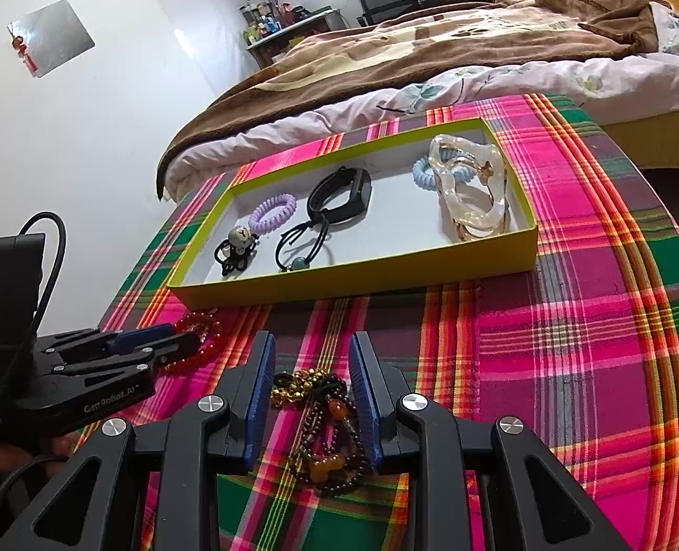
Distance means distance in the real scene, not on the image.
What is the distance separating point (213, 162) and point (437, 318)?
0.769 meters

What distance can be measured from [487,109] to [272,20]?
267.6 centimetres

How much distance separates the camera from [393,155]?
0.284m

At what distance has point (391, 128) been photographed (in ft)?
1.190

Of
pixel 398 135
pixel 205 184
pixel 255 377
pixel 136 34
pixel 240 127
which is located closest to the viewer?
pixel 255 377

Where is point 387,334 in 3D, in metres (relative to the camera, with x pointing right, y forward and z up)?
(0.028, 0.186, -0.034)

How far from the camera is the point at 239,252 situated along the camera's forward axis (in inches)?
10.78

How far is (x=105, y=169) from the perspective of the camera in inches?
45.72

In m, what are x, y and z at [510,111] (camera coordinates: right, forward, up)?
(0.197, 0.294, 0.179)

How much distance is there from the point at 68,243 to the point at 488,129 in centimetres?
147.8

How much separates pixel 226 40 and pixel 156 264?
2.405m

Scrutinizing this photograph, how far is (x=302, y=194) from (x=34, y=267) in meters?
0.258

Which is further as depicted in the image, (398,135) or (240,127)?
(240,127)

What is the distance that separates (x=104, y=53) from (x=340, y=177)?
1.742 m

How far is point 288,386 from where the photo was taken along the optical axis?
0.177 meters

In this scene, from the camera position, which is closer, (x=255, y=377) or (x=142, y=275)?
(x=255, y=377)

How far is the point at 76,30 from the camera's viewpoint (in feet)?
2.729

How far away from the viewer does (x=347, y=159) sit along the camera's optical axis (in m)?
0.298

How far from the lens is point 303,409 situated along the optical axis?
17.1 centimetres

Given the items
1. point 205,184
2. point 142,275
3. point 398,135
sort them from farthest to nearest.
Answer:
point 205,184 > point 142,275 > point 398,135

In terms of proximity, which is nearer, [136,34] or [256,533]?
[256,533]

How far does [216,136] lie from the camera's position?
2.521 ft

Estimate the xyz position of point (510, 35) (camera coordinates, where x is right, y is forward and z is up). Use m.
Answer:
(0.526, 0.652, 0.684)
